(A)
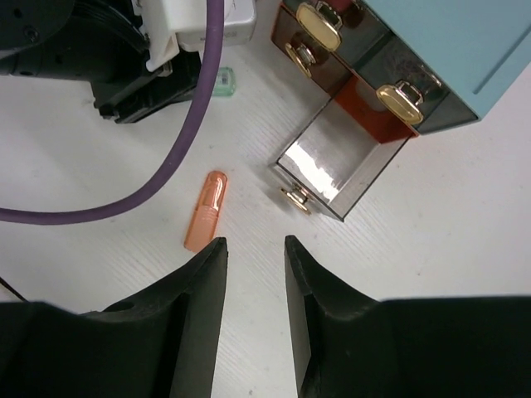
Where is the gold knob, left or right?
right
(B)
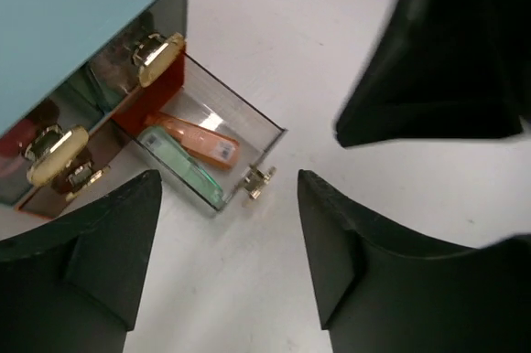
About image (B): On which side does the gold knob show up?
left
